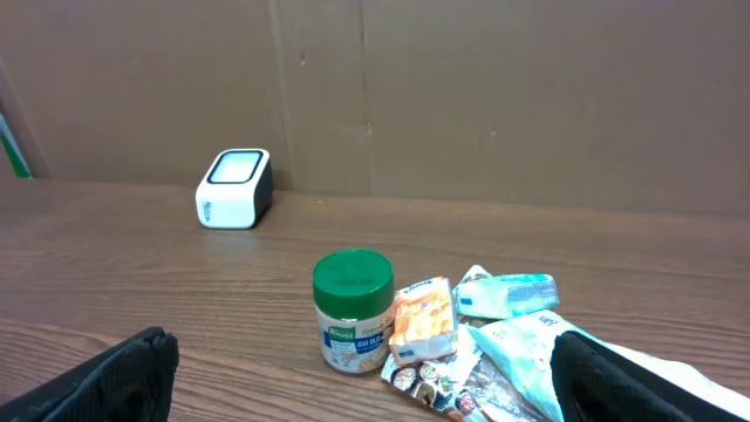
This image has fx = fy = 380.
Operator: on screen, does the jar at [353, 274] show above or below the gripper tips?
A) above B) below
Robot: A) above
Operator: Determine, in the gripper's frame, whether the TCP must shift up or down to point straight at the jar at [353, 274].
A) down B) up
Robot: A) down
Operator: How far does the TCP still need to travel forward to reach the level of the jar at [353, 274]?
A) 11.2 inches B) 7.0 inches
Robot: B) 7.0 inches
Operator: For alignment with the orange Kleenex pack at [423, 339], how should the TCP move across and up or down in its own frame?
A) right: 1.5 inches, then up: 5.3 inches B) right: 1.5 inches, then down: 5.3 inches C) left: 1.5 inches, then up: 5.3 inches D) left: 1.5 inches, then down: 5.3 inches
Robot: B) right: 1.5 inches, then down: 5.3 inches
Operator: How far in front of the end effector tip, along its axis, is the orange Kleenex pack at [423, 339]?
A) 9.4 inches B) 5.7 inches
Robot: B) 5.7 inches
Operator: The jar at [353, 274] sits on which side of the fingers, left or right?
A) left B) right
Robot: A) left
